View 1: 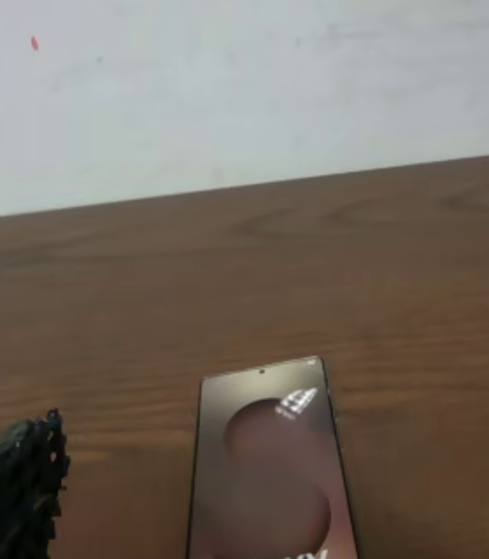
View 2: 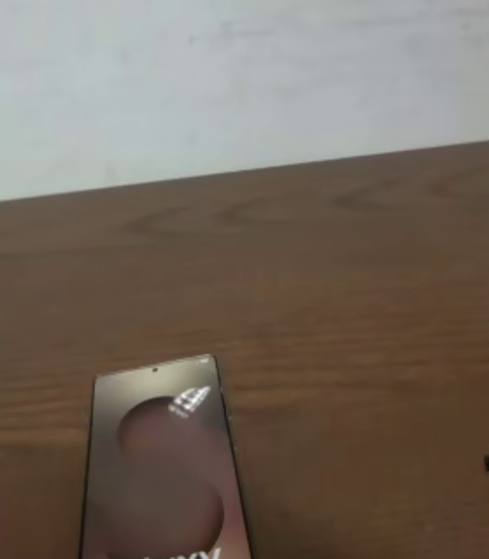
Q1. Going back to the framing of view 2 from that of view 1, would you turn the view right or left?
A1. right

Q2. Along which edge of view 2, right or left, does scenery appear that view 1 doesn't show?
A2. right

